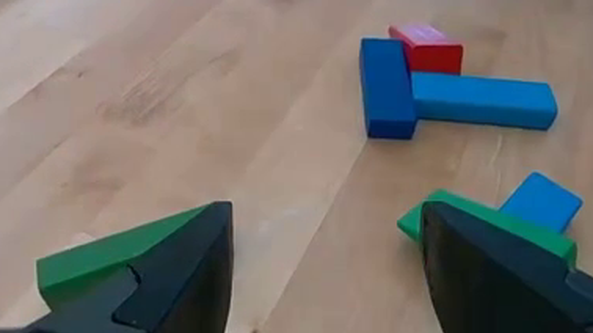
In terms of distance to the camera, which is greater: the green block at (x=101, y=263) or the red block at (x=429, y=49)?
Answer: the red block
So how far away from us is point (x=518, y=278) in this picture (inches)?
Answer: 2.8 inches
Judge whether point (x=527, y=261) lies more than 2 inches away from the camera.
Answer: yes
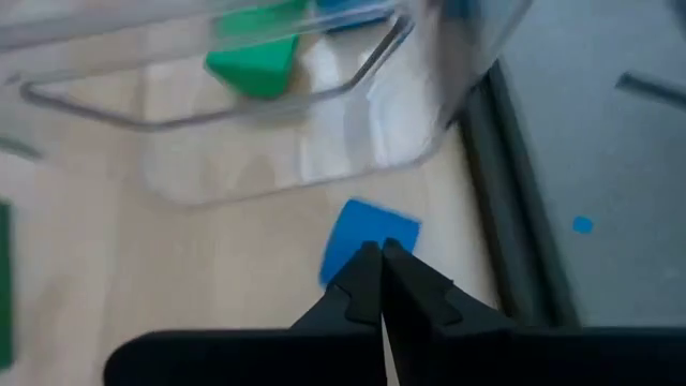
In terms of distance to the camera, which is greater: point (x=512, y=204) or the green block at (x=254, y=62)?
Answer: the green block at (x=254, y=62)
So how far away from us is point (x=3, y=346) in this picture (inches)?
Answer: 5.2 inches
Judge whether point (x=208, y=95) lies more than 4 inches away from the camera.
Answer: yes
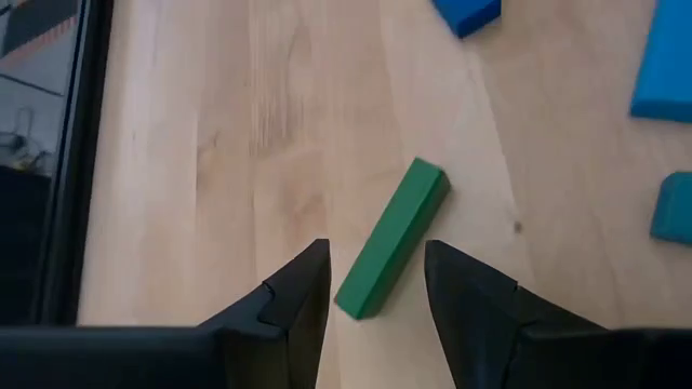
In terms of distance to the camera, which is greater: point (x=351, y=128) or the green bar at (x=394, y=238)?
Answer: point (x=351, y=128)
So how far away from us is point (x=195, y=63) in this picture (inches)?
Answer: 10.5 inches
Judge whether point (x=476, y=105) lies more than 5 inches away from the camera.
Answer: yes
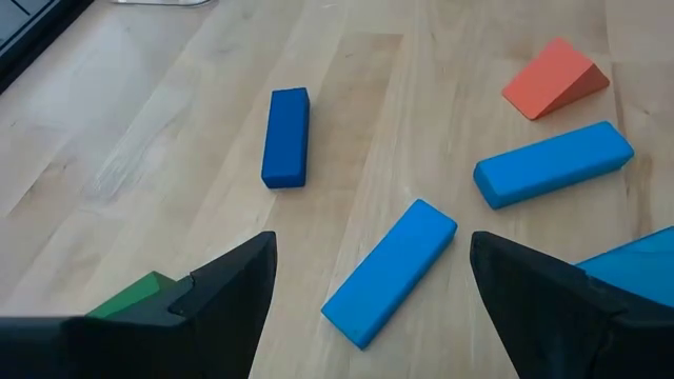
In terms of distance to the camera, which is greater: the blue bar at (x=390, y=275) or point (x=527, y=302)?
Answer: the blue bar at (x=390, y=275)
So how far away from us is point (x=83, y=102) in this picture (inches)?
Answer: 11.3 inches
Judge whether point (x=587, y=148) lies more than 10 inches away from the camera.
Answer: no
